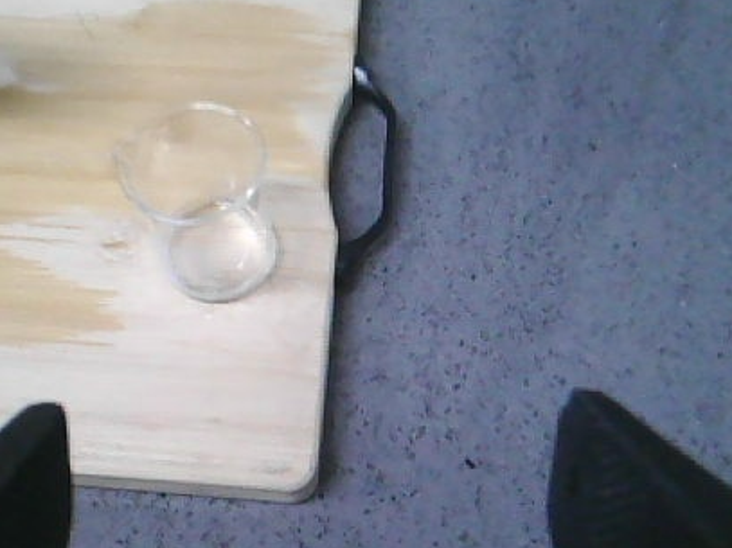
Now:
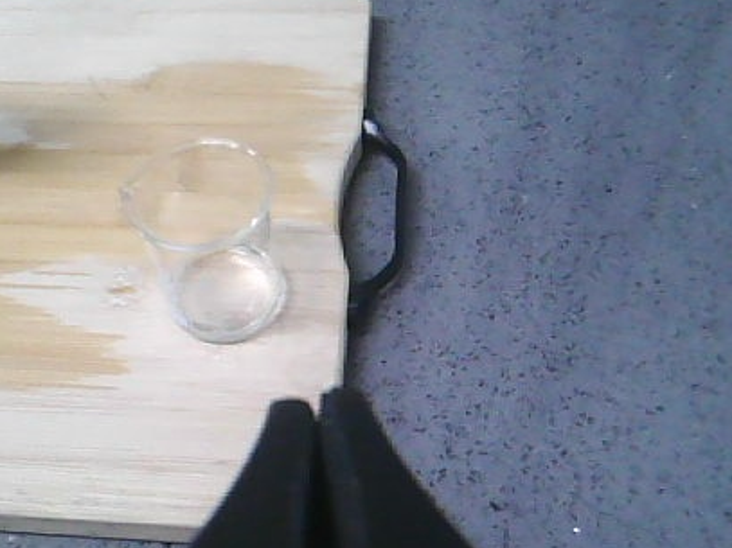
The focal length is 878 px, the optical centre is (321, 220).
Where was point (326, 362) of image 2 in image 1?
[313, 323]
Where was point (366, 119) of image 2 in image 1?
[356, 67]
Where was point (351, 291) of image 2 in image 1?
[339, 251]
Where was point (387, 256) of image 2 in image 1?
[375, 212]
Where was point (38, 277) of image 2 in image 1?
[32, 229]
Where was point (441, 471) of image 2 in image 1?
[420, 429]
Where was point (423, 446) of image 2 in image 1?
[404, 404]
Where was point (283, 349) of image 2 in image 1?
[273, 310]
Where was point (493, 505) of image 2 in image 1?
[468, 462]
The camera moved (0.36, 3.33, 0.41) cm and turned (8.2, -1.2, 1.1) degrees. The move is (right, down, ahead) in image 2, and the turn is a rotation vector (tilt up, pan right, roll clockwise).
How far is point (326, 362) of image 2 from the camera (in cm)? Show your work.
Match in image 1: (313, 323)
Lens distortion: small
Without the rotation = (313, 323) rotated by (-8.2, 1.2, -1.1) degrees = (335, 453)
Parallax in y = 453 - 362 = 91 px
Pixels from centre = 453 - 220 = 233 px
Depth = (focal length · move down - pixels from centre · move ahead) / parallax = (878 · 3.33 - 233 · 0.41) / 91 = (2923.74 - 95.53) / 91 = 2828.21 / 91 = 31.1 cm
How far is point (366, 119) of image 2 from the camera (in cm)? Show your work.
Match in image 1: (356, 67)
Lens distortion: small
Without the rotation = (356, 67) rotated by (-8.2, 1.2, -1.1) degrees = (372, 193)
Parallax in y = 193 - 119 = 74 px
Pixels from centre = 193 - 220 = -27 px
Depth = (focal length · move down - pixels from centre · move ahead) / parallax = (878 · 3.33 - (-27) · 0.41) / 74 = (2923.74 - (-11.07)) / 74 = 2934.81 / 74 = 39.7 cm
